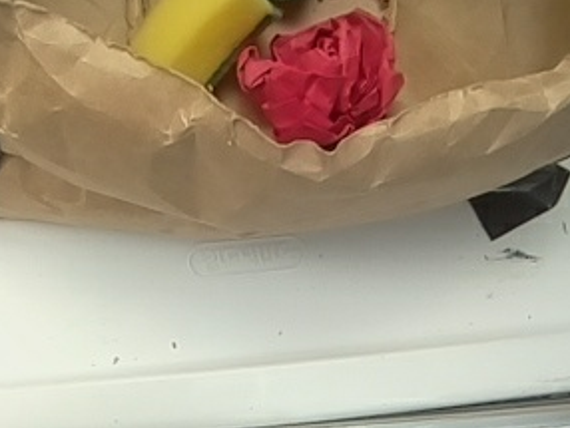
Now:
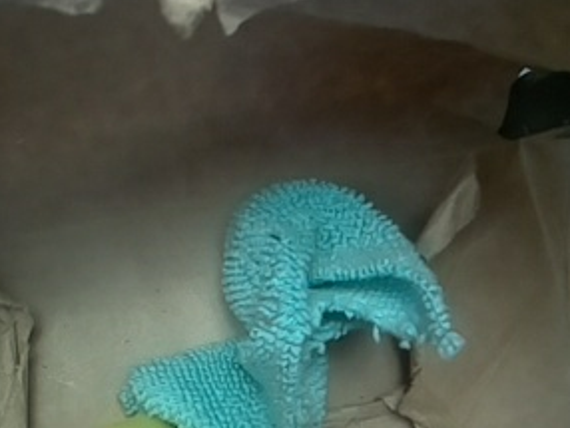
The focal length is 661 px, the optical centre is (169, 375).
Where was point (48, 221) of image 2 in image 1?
out of view
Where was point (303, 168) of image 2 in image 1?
out of view
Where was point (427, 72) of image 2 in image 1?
out of view
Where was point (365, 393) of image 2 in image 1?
out of view
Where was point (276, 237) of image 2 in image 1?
out of view
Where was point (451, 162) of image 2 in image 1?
out of view
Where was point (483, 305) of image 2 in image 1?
out of view
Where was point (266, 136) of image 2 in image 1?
out of view
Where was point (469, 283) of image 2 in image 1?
out of view
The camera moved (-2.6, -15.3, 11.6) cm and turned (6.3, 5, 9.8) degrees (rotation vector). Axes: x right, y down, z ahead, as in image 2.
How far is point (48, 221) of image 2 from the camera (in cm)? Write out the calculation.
In image 1: out of view, so can't triangulate
Depth: about 17.4 cm
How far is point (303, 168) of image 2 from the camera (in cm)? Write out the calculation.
In image 1: out of view, so can't triangulate
Depth: about 17.7 cm
